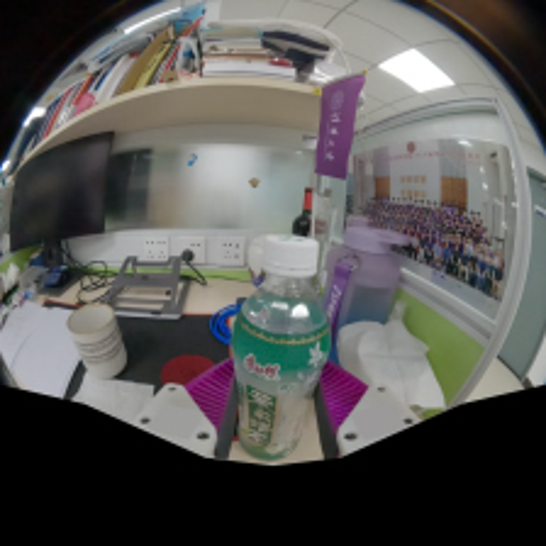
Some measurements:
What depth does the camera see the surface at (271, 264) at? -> Approximately 98 mm
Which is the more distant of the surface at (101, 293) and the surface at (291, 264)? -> The surface at (101, 293)
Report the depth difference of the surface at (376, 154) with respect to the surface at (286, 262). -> Approximately 198 mm
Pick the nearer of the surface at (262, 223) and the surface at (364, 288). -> The surface at (364, 288)
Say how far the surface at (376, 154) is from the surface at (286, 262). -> Approximately 327 mm
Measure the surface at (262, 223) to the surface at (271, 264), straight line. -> Approximately 547 mm
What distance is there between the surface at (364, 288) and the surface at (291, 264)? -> Approximately 181 mm
